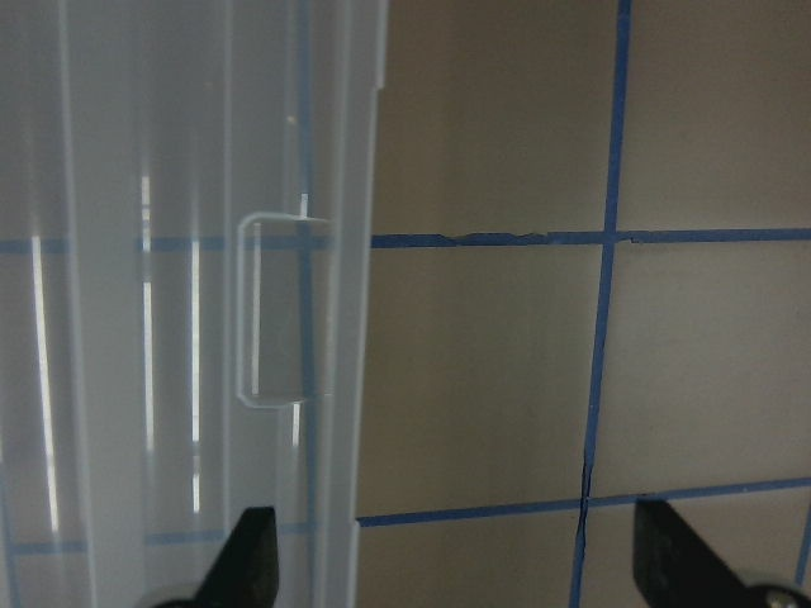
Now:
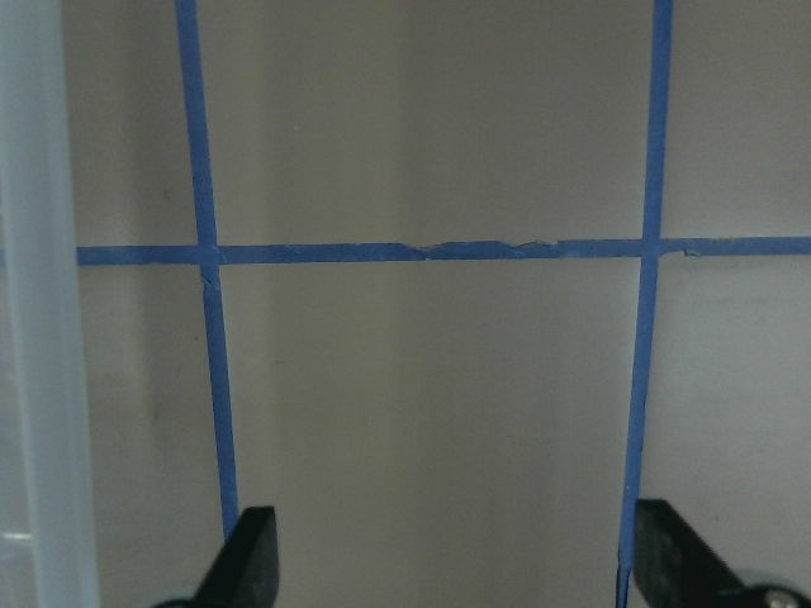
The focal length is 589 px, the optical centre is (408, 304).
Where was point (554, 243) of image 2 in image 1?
[545, 234]
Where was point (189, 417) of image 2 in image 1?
[284, 361]
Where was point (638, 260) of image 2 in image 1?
[600, 246]
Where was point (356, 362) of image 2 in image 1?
[406, 319]
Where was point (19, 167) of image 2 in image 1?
[168, 178]
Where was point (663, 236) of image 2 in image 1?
[617, 229]
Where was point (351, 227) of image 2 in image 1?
[406, 222]
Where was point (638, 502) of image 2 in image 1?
[598, 416]
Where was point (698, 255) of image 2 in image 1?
[640, 242]
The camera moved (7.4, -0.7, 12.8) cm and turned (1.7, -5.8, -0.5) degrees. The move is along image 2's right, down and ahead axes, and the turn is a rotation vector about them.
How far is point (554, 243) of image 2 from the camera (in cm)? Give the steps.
Same point in image 1: (545, 234)
Lens distortion: small
Corrected for the turn = (545, 234) rotated by (-1.7, 5.8, 0.5) degrees = (610, 251)
Disparity in x = 610 - 554 = 56 px
Pixels from centre = 610 - 408 = 202 px
Depth = (focal length × move right - pixels from centre × move ahead) / disparity = (589 × 7.4 - 202 × 12.8) / 56 = (4358.6 - 2585.6) / 56 = 1773 / 56 = 31.7 cm
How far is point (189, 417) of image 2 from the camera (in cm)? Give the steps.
Same point in image 1: (284, 361)
Lens distortion: small
Corrected for the turn = (284, 361) rotated by (-1.7, 5.8, 0.5) degrees = (344, 377)
Disparity in x = 344 - 189 = 155 px
Pixels from centre = 344 - 408 = -64 px
Depth = (focal length × move right - pixels from centre × move ahead) / disparity = (589 × 7.4 - (-64) × 12.8) / 155 = (4358.6 - (-819.2)) / 155 = 5177.8 / 155 = 33.4 cm
